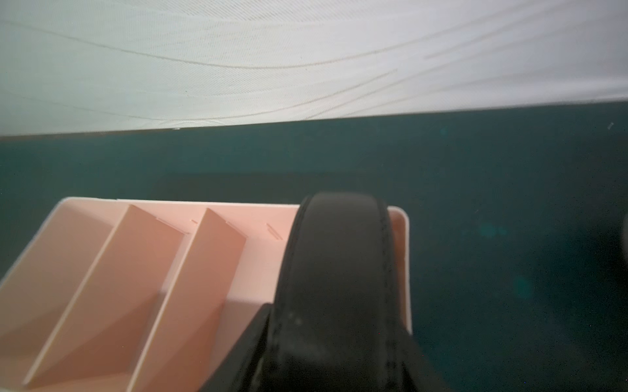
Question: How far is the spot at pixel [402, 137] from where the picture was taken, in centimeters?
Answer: about 25.8 centimeters

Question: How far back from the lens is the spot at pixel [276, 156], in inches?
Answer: about 10.9 inches

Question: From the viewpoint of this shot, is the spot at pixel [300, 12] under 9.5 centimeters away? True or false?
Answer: false

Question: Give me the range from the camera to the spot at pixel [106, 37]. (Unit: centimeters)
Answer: about 25.9 centimeters

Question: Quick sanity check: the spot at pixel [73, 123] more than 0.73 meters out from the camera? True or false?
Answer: false

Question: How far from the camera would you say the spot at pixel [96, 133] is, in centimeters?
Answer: about 37.5 centimeters

